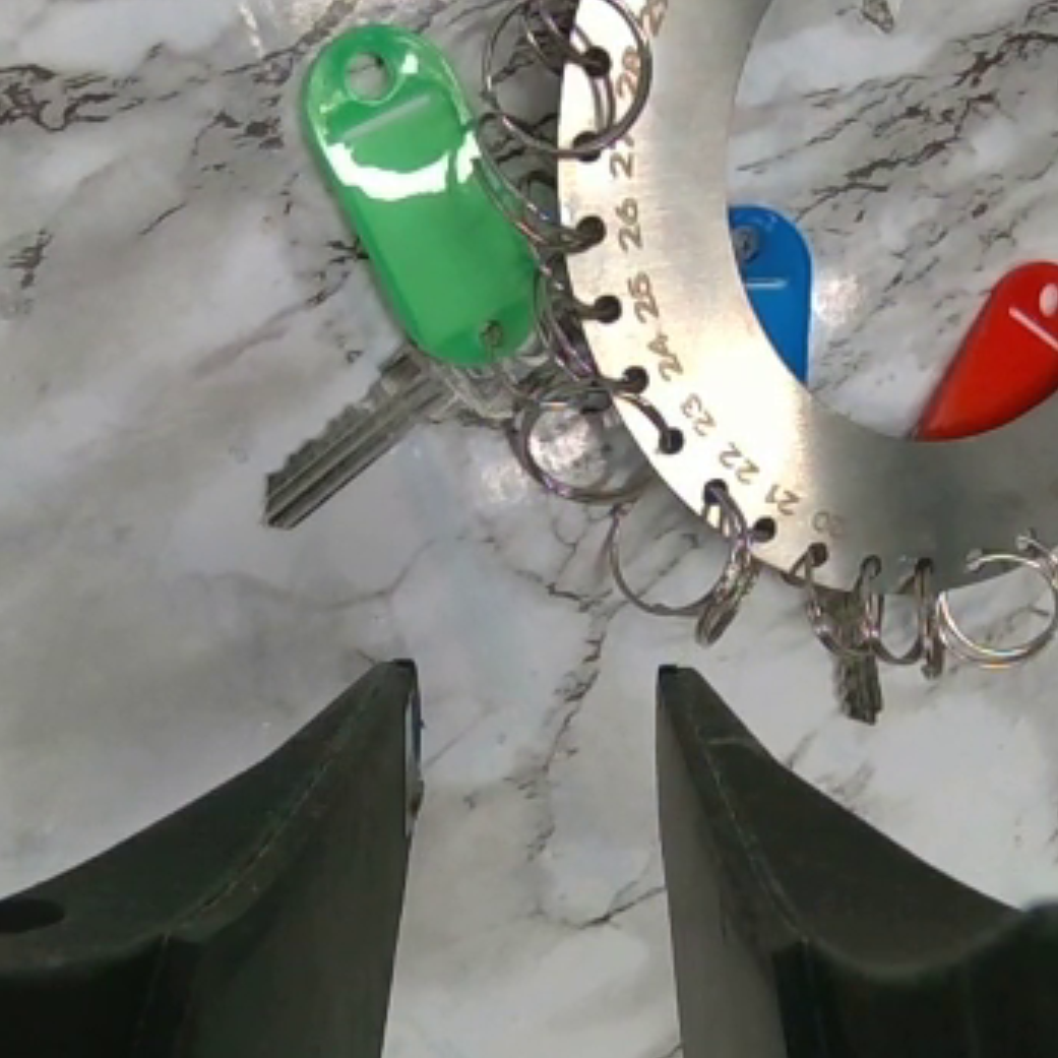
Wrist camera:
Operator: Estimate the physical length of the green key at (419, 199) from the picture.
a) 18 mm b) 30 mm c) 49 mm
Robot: c
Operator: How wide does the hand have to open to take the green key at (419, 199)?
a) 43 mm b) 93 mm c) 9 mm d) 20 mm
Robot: d
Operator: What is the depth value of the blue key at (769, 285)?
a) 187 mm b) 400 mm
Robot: a
